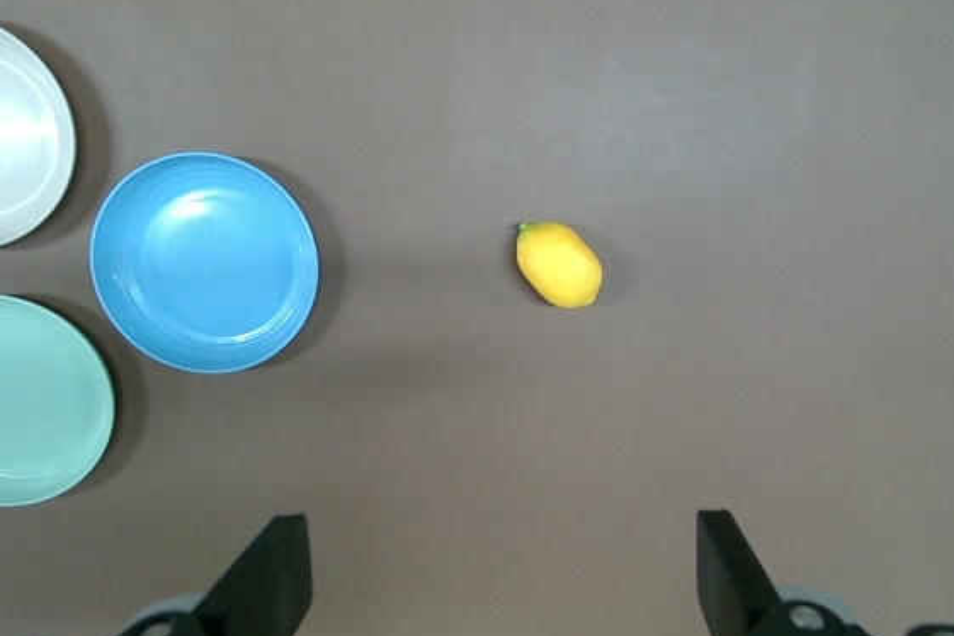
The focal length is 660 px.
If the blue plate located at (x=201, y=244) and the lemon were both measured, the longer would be the blue plate.
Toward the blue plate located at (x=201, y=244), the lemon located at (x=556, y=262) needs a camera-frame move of 327 millimetres left, 18 millimetres up and 29 millimetres forward.
